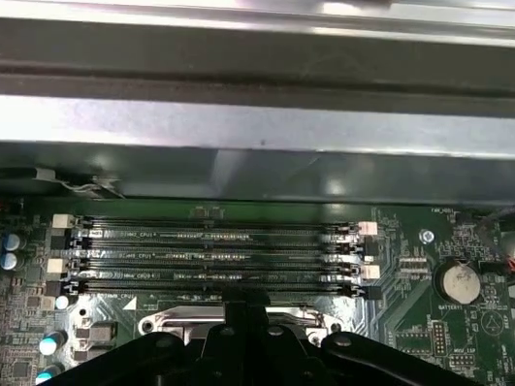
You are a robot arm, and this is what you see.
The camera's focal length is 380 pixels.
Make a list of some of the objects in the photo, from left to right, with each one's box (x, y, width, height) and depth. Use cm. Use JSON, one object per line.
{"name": "cylindrical capacitor", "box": [0, 252, 23, 19], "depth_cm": 18.5}
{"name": "cylindrical capacitor", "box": [3, 233, 23, 19], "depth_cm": 18.7}
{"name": "cylindrical capacitor", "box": [39, 332, 28, 24], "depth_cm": 17.9}
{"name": "cylindrical capacitor", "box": [55, 295, 17, 15], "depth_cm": 18.3}
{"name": "black memory slot", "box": [80, 268, 244, 16], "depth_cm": 19.5}
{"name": "black memory slot", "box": [81, 257, 250, 14], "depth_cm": 20.0}
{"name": "black memory slot", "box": [82, 280, 259, 15], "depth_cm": 19.1}
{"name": "black memory slot", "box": [83, 217, 269, 19], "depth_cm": 19.8}

